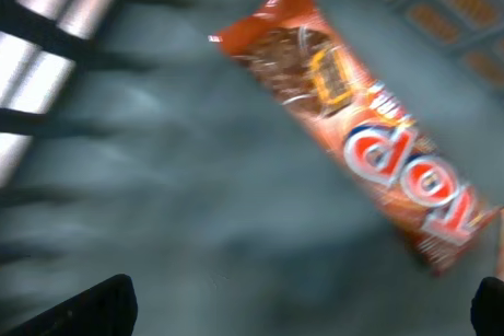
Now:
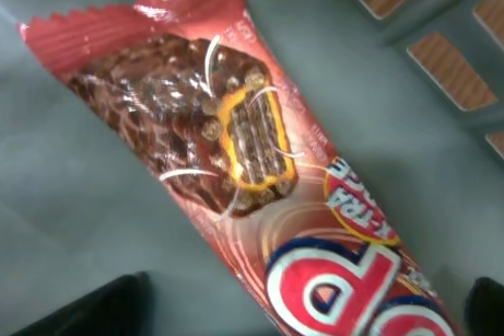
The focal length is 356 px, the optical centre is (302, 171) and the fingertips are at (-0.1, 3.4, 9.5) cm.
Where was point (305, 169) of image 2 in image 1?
[356, 90]
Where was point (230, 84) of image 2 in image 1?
[314, 49]
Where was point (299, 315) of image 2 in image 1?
[362, 168]
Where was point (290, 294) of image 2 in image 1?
[356, 157]
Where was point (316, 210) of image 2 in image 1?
[364, 111]
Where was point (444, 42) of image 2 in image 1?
[426, 7]
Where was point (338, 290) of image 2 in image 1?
[381, 153]
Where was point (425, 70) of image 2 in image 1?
[418, 25]
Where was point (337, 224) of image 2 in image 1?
[376, 118]
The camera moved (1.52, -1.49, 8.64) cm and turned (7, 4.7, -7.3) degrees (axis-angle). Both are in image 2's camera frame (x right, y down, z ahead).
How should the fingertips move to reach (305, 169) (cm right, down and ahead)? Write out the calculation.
In image 1: (356, 90)
Lens distortion: small
With the camera's turn undone = (356, 90) rotated by (-7, -4.7, 7.3) degrees = (333, 141)
Parallax in x = 333 - 305 = 28 px
Pixels from centre = 333 - 302 = 31 px
Depth = (focal length * move right - pixels from centre * move ahead) / parallax = (356 * 1.52 - 31 * 8.64) / 28 = (541.12 - 267.84) / 28 = 273.28 / 28 = 9.8 cm
Right of the camera = (x - centre x) * depth / focal length = (305 - 302) * 9.8 / 356 = 0.1 cm
Down from the camera = (y - centre y) * depth / focal length = (169 - 171) * 9.8 / 356 = -0.1 cm
Offset = (right, down, depth) - fingertips = (0.1, -0.1, 9.8) - (-0.1, 3.4, 9.5) = (0.2, -3.5, 0.3) cm
Between the fingers? no
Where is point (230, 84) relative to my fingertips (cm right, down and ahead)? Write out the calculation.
In image 1: (314, 49)
Lens distortion: small
With the camera's turn undone = (314, 49) rotated by (-7, -4.7, 7.3) degrees = (297, 96)
Parallax in x = 297 - 230 = 67 px
Pixels from centre = 297 - 302 = -5 px
Depth = (focal length * move right - pixels from centre * move ahead) / parallax = (356 * 1.52 - (-5) * 8.64) / 67 = (541.12 - (-43.2)) / 67 = 584.32 / 67 = 8.7 cm
Right of the camera = (x - centre x) * depth / focal length = (230 - 302) * 8.7 / 356 = -1.8 cm
Down from the camera = (y - centre y) * depth / focal length = (84 - 171) * 8.7 / 356 = -2.1 cm
Offset = (right, down, depth) - fingertips = (-1.8, -2.1, 8.7) - (-0.1, 3.4, 9.5) = (-1.7, -5.5, -0.8) cm
Between the fingers? no
